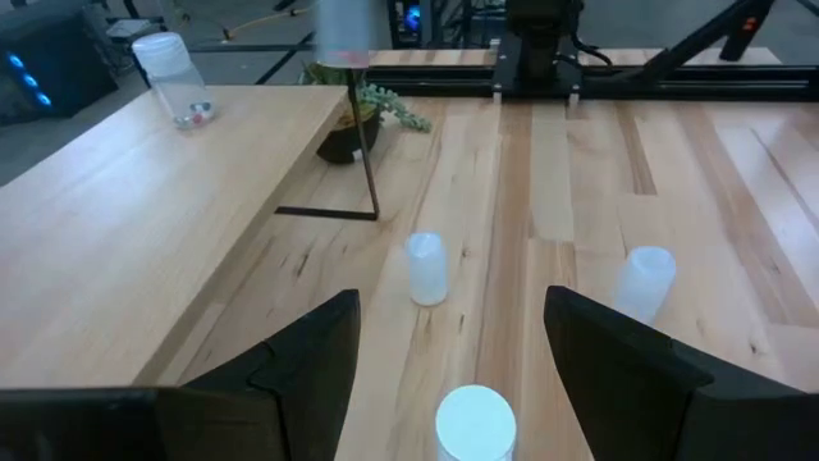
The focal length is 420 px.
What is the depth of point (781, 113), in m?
0.535
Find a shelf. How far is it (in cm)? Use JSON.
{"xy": [166, 205], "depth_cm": 25.0}
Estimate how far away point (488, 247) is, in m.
0.406
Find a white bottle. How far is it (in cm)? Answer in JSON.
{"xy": [474, 423], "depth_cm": 20.2}
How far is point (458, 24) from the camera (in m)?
2.894
